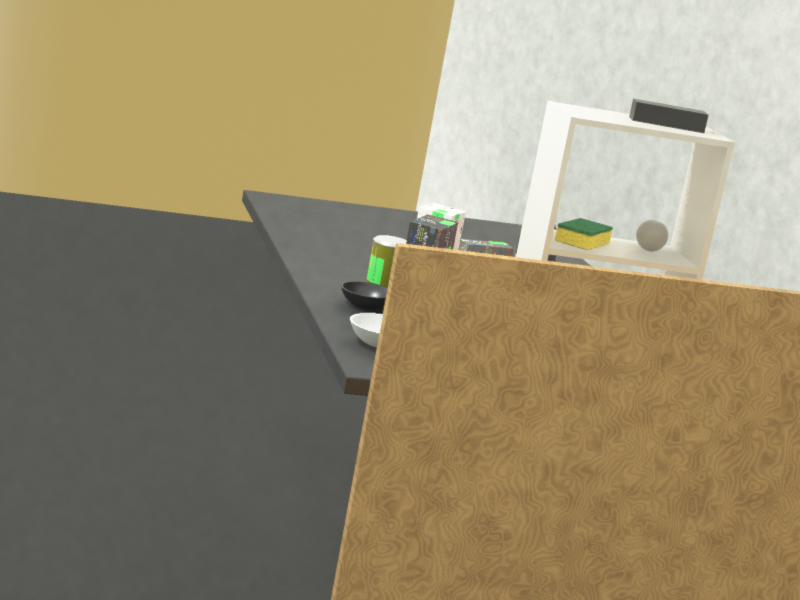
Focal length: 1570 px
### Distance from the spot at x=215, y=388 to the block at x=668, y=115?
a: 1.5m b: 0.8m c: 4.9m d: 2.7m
d

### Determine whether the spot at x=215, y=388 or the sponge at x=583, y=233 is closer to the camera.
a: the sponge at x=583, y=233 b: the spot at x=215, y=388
a

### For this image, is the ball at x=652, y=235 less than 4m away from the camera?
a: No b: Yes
b

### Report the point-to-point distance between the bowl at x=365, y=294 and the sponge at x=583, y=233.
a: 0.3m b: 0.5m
b

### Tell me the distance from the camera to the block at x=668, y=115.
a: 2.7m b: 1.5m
a

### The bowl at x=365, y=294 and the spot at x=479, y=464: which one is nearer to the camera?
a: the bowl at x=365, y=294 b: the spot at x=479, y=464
b

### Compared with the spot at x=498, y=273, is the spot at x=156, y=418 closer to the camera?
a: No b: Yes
a

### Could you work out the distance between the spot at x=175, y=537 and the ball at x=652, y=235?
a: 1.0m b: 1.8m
b

